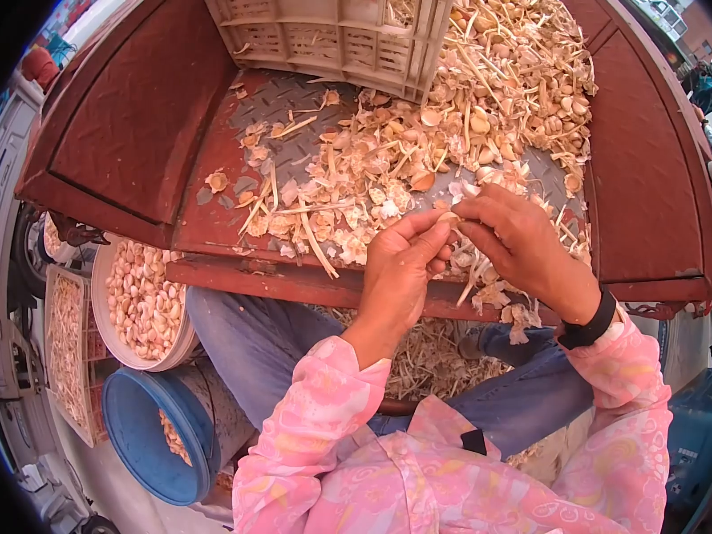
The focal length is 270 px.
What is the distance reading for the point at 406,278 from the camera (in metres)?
0.214

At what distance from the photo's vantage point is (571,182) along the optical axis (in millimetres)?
315

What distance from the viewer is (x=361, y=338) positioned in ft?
0.709

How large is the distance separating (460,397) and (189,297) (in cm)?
44.1

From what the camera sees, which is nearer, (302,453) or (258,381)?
(302,453)

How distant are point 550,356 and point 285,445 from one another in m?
0.364

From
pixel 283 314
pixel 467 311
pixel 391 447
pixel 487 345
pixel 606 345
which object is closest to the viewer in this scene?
pixel 606 345

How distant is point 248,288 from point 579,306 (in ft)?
1.112

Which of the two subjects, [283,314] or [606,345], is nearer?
[606,345]

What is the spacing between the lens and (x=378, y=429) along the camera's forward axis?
32.8 centimetres

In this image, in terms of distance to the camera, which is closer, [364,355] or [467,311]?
[364,355]

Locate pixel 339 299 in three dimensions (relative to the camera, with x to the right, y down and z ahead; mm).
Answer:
(-19, 37, 308)

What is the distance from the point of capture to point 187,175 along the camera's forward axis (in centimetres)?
29.7

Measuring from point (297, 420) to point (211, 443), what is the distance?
322 mm

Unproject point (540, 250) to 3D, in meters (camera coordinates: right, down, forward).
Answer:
(0.141, -0.014, 0.176)

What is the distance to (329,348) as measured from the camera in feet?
0.744

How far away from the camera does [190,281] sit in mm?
293

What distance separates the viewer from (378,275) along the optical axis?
0.225 metres

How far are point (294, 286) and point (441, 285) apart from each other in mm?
190

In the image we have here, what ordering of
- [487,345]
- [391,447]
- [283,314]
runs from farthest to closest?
1. [487,345]
2. [283,314]
3. [391,447]

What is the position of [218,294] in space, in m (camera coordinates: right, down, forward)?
(-0.186, 0.035, 0.335)

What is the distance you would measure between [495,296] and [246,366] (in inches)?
13.29

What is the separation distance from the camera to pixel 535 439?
0.269 m
